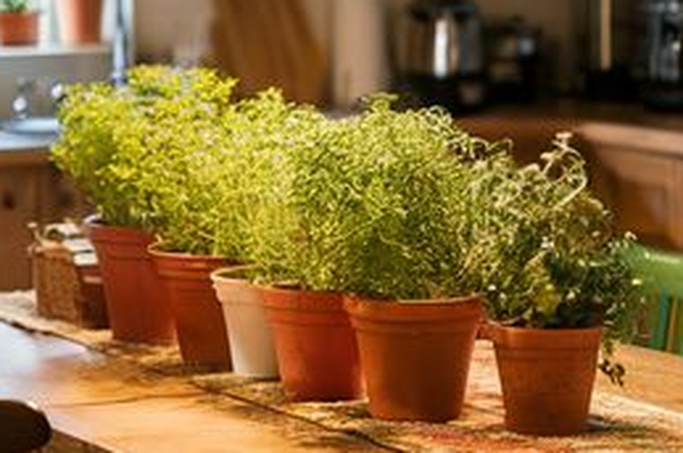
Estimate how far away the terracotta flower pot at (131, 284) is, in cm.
404.3
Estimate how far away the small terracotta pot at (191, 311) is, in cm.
384.8
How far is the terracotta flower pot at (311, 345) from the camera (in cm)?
356.6
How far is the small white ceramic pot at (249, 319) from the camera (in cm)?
371.3
